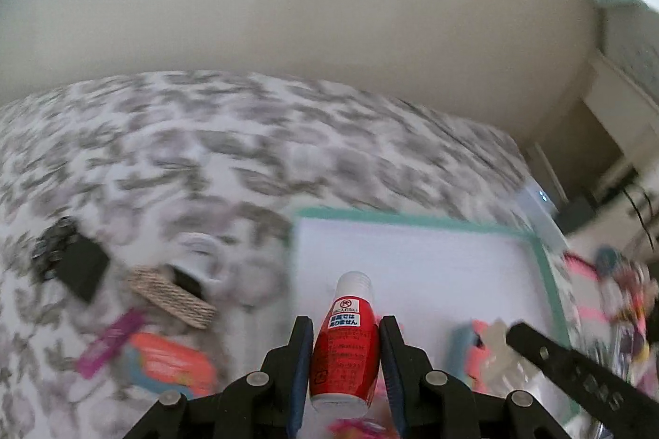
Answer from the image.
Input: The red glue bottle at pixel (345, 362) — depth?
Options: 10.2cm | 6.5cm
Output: 10.2cm
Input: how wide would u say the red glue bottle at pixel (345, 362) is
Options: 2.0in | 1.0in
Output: 1.0in
